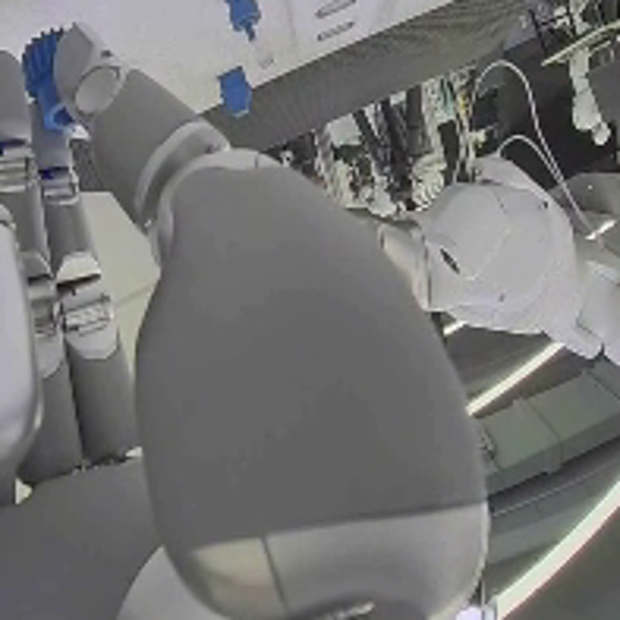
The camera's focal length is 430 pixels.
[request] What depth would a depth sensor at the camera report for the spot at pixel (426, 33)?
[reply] 14.9 in
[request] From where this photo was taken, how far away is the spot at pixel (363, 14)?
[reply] 9.5 in
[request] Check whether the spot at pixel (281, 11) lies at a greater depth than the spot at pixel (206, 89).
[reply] No
